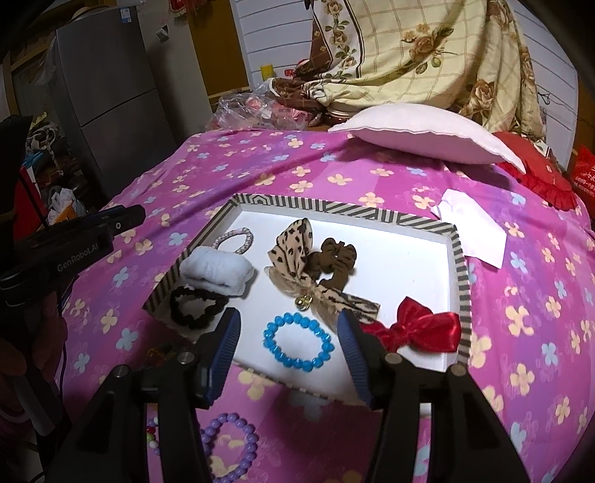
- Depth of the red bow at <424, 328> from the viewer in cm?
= 17.1
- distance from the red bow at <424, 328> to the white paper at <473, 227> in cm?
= 19.2
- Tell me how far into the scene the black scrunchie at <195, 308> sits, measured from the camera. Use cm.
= 24.4
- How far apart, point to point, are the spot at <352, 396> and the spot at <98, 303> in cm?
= 39.8
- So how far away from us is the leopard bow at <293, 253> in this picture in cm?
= 23.6
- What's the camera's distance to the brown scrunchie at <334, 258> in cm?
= 24.8
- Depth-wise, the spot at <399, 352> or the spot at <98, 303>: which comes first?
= spot at <399, 352>
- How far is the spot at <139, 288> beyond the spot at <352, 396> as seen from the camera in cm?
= 11.9
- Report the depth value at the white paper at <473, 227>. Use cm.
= 25.8
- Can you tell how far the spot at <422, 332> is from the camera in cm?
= 17.0
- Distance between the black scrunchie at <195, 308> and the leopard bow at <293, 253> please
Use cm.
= 13.2
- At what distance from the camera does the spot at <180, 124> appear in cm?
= 142.5
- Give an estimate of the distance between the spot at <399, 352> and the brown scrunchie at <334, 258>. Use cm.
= 12.1
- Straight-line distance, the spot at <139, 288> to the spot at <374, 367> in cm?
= 33.8
